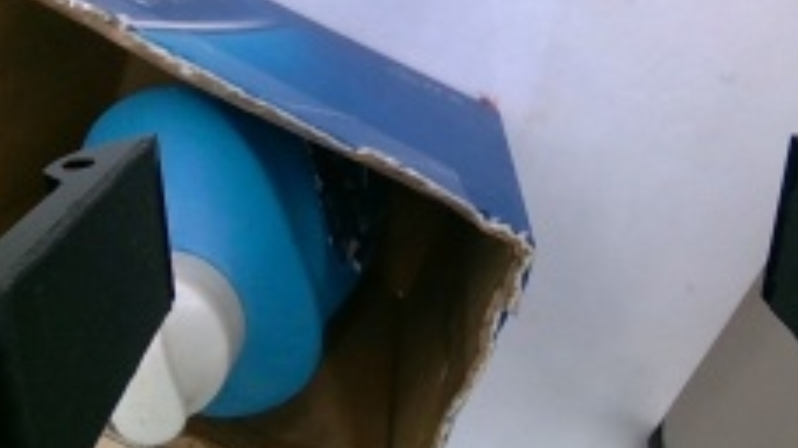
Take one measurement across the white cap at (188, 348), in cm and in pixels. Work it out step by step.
Actual size ≈ 3.6 cm
Opposite edges: (153, 443), (218, 269)
Apparent size = √((218 - 153)² + (443 - 269)²) = 186 px
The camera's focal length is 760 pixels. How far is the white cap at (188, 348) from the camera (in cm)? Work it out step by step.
Distance = focal length × actual size / apparent size = 760 × 3.6 / 186 = 14.7 cm
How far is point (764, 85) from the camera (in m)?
0.33
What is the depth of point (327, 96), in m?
0.20
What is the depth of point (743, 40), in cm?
32.3
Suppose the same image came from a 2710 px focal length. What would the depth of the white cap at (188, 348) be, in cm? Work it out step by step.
Distance = focal length × actual size / apparent size = 2710 × 3.6 / 186 = 52.5 cm
